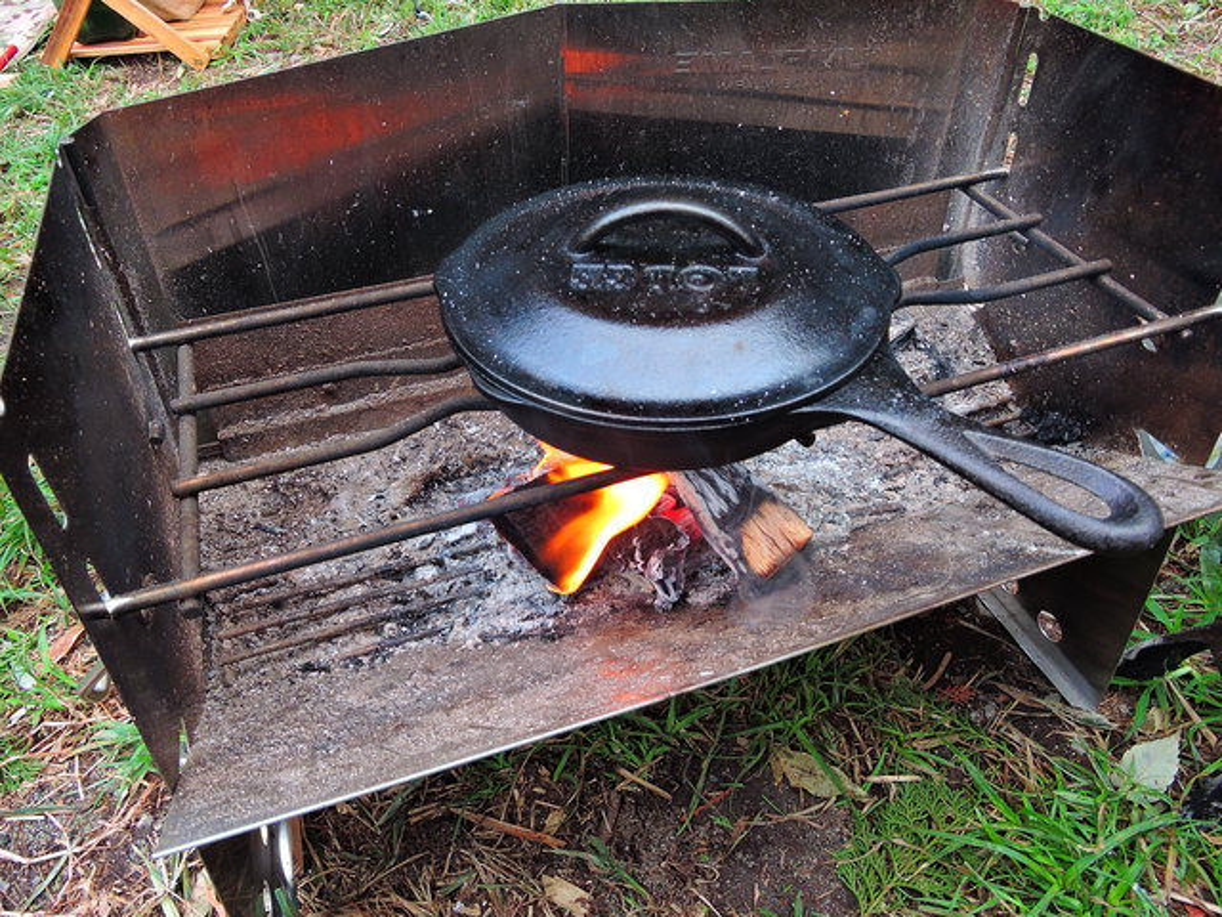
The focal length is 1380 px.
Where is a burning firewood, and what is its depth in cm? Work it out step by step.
Position in the image: (741, 520)
Edge pixels: (676, 472), (791, 558)
Size in the image = √((791 − 676)² + (558 − 472)²) = 144 px
Real size ≈ 8.8 cm
Distance = focal length × real size ÷ size in the image = 1380 × 8.8 ÷ 144 = 84.3 cm
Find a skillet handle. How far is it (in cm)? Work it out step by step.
Position in the image: (990, 447)
Edge pixels: (844, 386), (1158, 539)
Size in the image = √((1158 − 844)² + (539 − 386)²) = 349 px
Real size ≈ 16.2 cm
Distance = focal length × real size ÷ size in the image = 1380 × 16.2 ÷ 349 = 64.1 cm
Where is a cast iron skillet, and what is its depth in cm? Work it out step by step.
Position in the image: (716, 339)
Edge pixels: (453, 253), (1158, 511)
Size in the image = √((1158 − 453)² + (511 − 253)²) = 751 px
Real size ≈ 37.0 cm
Distance = focal length × real size ÷ size in the image = 1380 × 37.0 ÷ 751 = 68.0 cm
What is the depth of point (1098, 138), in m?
0.93
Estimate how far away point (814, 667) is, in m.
0.90
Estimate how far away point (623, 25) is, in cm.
96.3
